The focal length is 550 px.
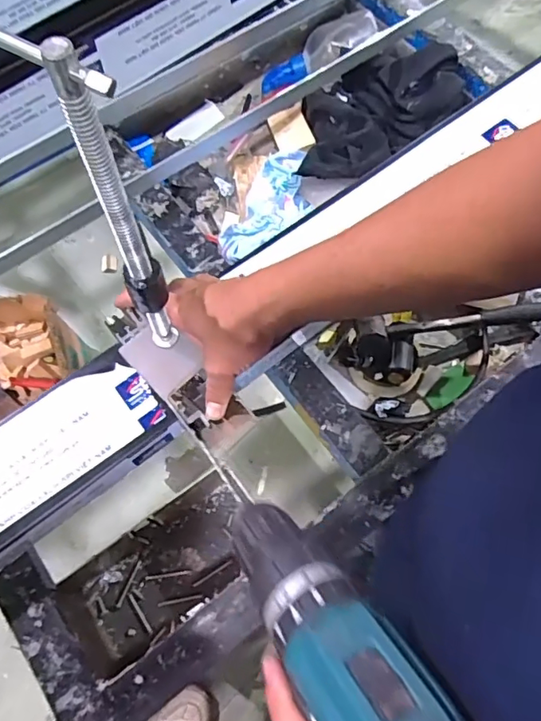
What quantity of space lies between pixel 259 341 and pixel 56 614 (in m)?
0.32

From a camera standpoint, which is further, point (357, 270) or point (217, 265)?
point (217, 265)

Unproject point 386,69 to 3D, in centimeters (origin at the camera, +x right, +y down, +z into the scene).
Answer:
(16.6, -41.6, 77.8)

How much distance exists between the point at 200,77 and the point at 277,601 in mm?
759

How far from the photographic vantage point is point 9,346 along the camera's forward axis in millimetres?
1306

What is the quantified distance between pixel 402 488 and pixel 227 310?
26.4 centimetres

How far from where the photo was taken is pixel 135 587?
1.979 feet

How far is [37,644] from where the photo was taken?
0.48 metres

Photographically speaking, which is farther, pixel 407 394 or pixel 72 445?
pixel 407 394

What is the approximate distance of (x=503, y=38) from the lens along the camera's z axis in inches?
79.24

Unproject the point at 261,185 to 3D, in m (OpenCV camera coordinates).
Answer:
(-0.012, -0.245, 0.757)

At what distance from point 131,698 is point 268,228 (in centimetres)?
51.9

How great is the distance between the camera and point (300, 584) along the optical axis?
28.7 cm

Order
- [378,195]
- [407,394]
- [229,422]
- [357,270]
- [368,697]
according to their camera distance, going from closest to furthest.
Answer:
[368,697]
[357,270]
[229,422]
[378,195]
[407,394]

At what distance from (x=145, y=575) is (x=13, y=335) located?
917mm

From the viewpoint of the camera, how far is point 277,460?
1.37 metres

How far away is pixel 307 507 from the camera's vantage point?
1349 millimetres

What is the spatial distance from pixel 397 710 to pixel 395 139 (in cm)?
73.9

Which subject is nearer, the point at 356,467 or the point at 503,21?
the point at 356,467

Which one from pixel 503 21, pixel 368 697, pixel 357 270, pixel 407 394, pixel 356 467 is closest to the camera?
pixel 368 697

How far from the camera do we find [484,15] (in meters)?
2.03

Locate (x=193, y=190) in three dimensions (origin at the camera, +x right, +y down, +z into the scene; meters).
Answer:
(-0.104, -0.230, 0.729)

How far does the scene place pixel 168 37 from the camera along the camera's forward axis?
2.289 ft
